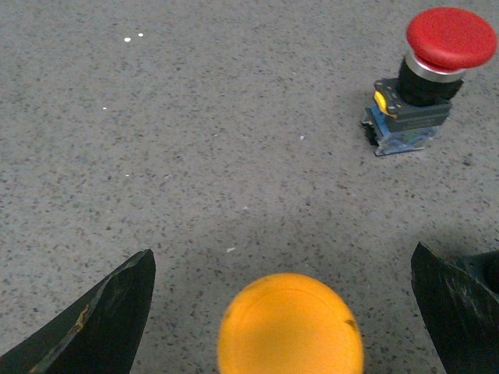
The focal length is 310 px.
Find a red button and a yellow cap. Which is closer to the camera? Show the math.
Red button: at (449, 38), depth ≈ 13.8 cm
Yellow cap: at (286, 325), depth ≈ 8.1 cm
Compare the depths: 8.1 < 13.8
Closer to the camera: yellow cap
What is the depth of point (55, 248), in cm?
16.9
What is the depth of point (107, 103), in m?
0.221
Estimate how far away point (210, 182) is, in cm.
18.8
